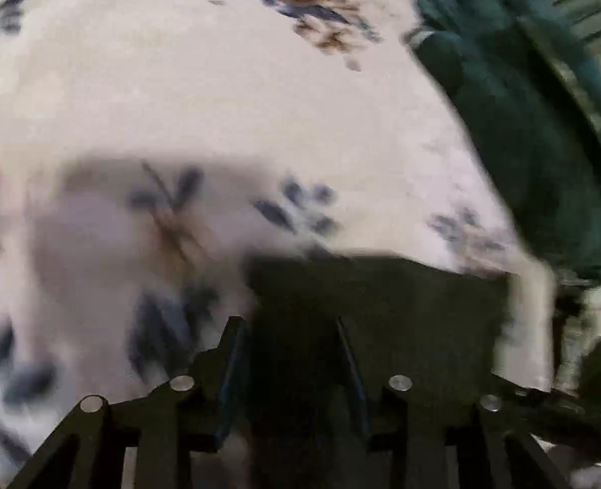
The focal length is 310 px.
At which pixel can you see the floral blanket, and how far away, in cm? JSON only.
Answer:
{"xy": [185, 93], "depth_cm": 15.2}

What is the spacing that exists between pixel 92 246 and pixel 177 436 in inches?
3.68

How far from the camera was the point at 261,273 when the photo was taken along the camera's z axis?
157mm

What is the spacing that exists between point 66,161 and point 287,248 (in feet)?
0.406

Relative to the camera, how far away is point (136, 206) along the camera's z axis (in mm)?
127

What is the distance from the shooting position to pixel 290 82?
0.199m

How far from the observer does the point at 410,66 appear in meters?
0.307

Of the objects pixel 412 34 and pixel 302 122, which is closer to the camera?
pixel 302 122

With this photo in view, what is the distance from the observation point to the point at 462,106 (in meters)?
0.335

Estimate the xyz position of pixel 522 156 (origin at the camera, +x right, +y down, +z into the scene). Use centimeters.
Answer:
(30.3, -11.8, 32.9)

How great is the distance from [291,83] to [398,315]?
175 mm

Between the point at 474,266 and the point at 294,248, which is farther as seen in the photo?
the point at 474,266

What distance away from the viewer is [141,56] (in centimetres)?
13.8

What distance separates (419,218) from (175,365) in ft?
0.706

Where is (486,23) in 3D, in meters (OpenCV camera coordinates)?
(0.309, -0.355, 0.337)

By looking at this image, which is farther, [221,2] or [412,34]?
[412,34]

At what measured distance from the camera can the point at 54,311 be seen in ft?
0.316

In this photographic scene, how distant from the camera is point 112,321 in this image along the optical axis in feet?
0.365
